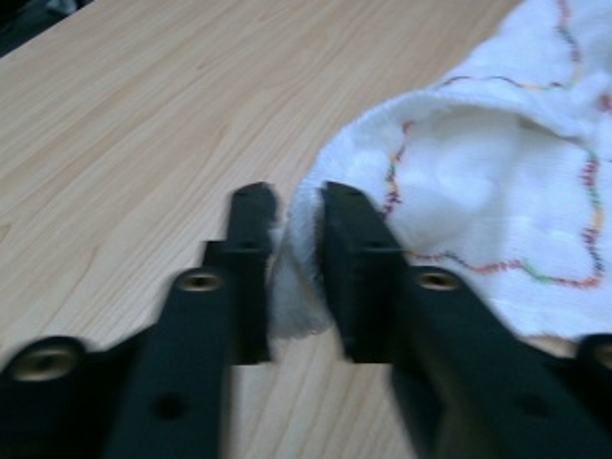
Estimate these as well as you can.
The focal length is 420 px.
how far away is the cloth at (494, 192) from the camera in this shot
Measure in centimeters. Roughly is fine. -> 22 cm.
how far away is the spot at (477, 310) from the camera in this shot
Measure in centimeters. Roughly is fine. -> 7 cm.
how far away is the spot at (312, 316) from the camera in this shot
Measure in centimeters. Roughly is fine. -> 11 cm.
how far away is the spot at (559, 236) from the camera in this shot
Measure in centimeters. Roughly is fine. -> 20 cm.
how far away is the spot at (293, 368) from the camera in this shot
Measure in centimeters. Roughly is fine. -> 18 cm.
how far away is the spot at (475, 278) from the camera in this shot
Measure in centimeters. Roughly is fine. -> 19 cm.
